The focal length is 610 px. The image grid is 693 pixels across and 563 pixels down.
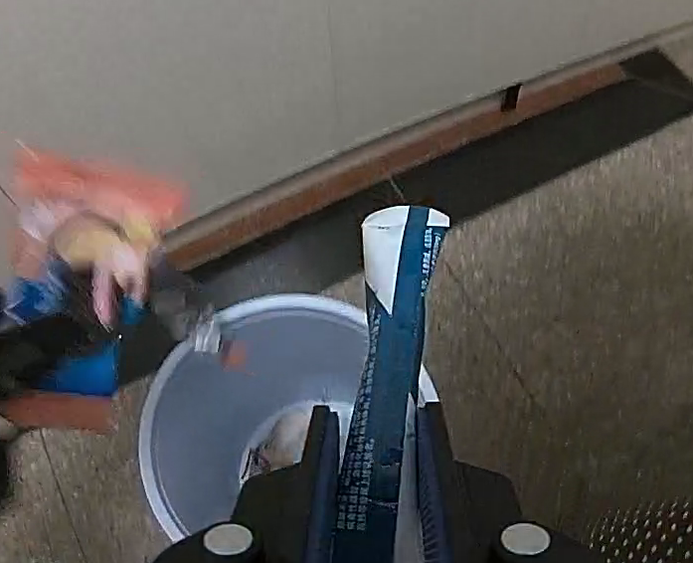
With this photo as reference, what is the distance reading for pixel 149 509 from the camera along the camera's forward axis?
2.268ft

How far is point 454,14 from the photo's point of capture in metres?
0.656

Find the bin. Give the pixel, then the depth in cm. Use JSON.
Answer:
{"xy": [185, 453], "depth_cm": 54.1}

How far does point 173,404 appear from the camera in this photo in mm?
510

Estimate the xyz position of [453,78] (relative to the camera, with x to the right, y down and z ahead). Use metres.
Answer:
(0.139, -0.266, 0.765)

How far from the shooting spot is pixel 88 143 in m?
0.570

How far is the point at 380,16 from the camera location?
61.2cm

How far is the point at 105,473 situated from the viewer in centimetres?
71.1

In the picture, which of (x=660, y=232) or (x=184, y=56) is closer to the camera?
(x=184, y=56)

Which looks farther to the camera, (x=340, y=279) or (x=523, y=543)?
(x=340, y=279)

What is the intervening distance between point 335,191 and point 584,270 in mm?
362

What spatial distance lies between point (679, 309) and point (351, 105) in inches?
20.50

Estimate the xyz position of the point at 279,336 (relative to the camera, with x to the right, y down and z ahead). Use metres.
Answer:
(-0.061, 0.050, 0.561)

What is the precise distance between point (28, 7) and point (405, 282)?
17.36 inches

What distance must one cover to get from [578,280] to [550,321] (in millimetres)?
76

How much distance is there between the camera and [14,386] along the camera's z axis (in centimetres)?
12.7

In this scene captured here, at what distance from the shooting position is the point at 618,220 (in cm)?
82.4

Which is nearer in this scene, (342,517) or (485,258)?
(342,517)
